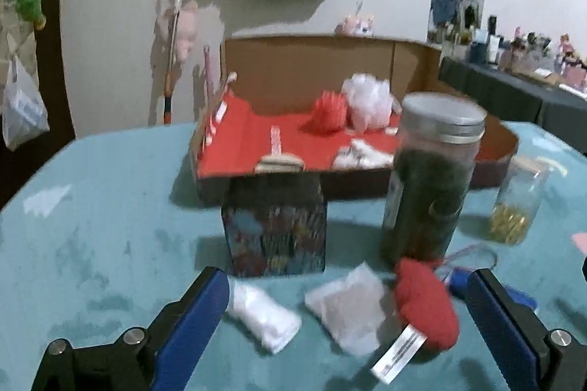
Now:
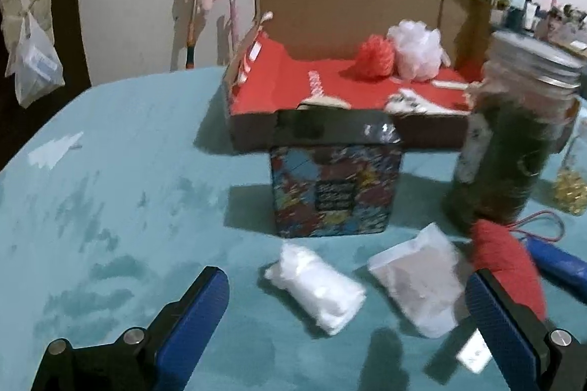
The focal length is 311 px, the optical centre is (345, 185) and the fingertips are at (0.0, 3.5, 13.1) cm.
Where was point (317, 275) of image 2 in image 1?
[261, 307]
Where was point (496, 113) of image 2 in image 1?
[407, 170]
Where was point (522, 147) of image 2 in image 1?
[431, 196]
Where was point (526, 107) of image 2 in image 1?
[432, 163]
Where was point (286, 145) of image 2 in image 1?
[233, 207]
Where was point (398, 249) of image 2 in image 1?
[330, 286]
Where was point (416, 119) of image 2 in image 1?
[355, 174]
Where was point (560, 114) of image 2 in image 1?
[465, 165]
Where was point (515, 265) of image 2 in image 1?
[428, 298]
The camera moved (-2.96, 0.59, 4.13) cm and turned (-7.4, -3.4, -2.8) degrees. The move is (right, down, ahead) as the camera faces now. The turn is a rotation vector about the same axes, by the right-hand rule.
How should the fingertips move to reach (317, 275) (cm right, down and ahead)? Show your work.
Match in image 1: (261, 307)
Lens distortion: too large to triangulate
Depth by eye ≈ 14.2 cm
Right of the camera ≈ -1.3 cm
Down from the camera ≈ 4.3 cm
From the fingertips = (right, down, depth) − fingertips = (-1.3, 4.3, 14.2) − (0.0, 3.5, 13.1) = (-1.3, 0.8, 1.1) cm
Would closing now pinch that exact spot? maybe
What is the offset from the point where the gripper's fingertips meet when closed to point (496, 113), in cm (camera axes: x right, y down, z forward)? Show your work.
Match in image 1: (407, 170)
Lens distortion: too large to triangulate
Depth by eye ≈ 15.2 cm
Right of the camera ≈ 8.2 cm
Down from the camera ≈ -3.9 cm
From the fingertips = (right, down, depth) − fingertips = (8.2, -3.9, 15.2) − (0.0, 3.5, 13.1) = (8.2, -7.4, 2.1) cm
Would closing now pinch that exact spot? no
